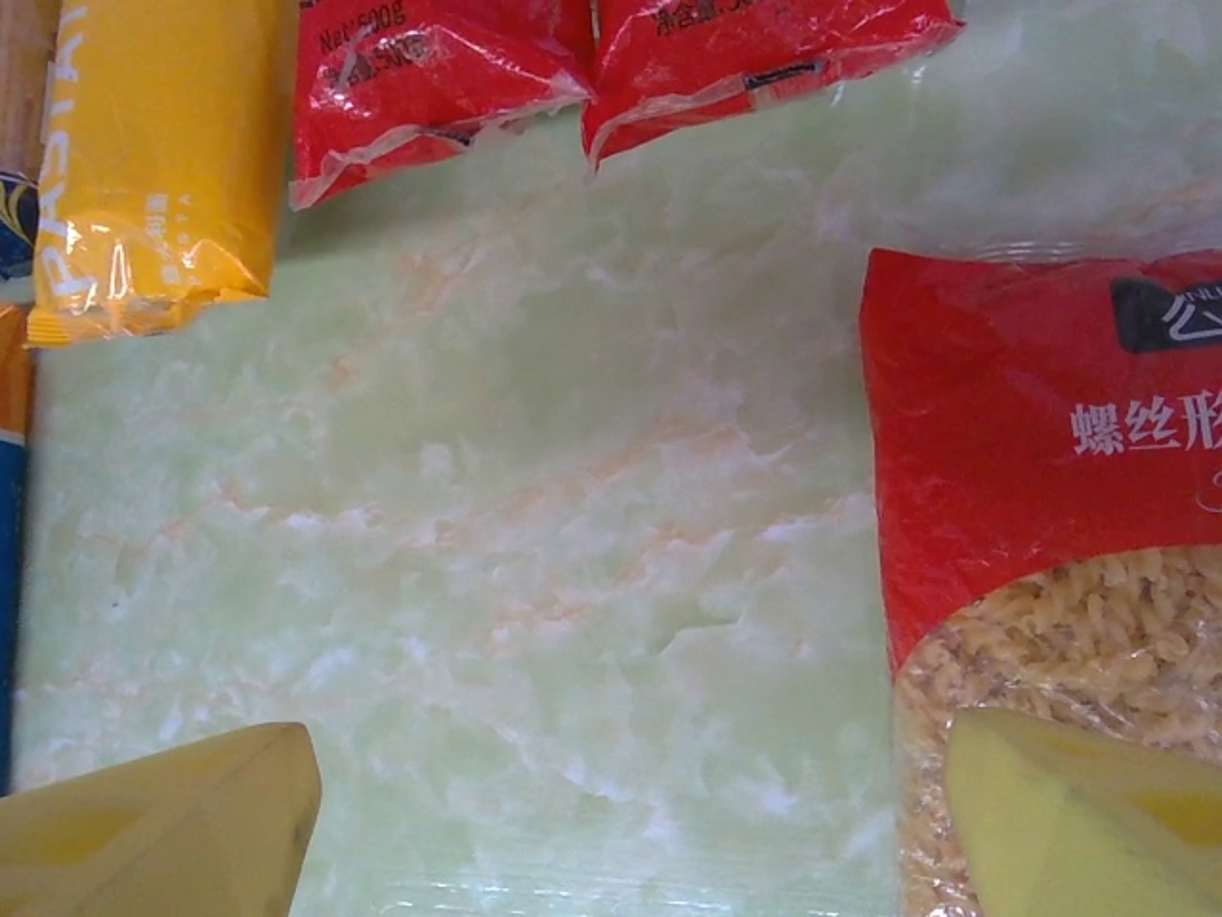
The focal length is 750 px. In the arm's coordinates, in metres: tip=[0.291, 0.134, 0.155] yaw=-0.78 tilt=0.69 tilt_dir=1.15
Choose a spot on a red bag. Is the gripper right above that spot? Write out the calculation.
Red bag: pixel (405, 81)
Going straight down, the gripper lands at: (762, 667)
Error right in the picture ≈ -0.060 m
Error up in the picture ≈ 0.139 m
Picture right, in the arm's axes = (cos(yaw), sin(yaw)) = (cos(-0.78), sin(-0.78)) = (0.711, -0.703)
Picture up, in the arm's axes = (-sin(yaw), cos(yaw)) = (0.703, 0.711)
Move = error right × picture right + error up × picture up = -0.060 × (0.711, -0.703) + 0.139 × (0.703, 0.711) = (0.055, 0.141) m
Goal = tip + move = (0.291, 0.134) + (0.055, 0.141) = (0.346, 0.275) m
Distance to move = √(0.055² + 0.141²) = 0.151 m
Lined up (within 0.02 m)? 0.151 ≥ 0.02, so no
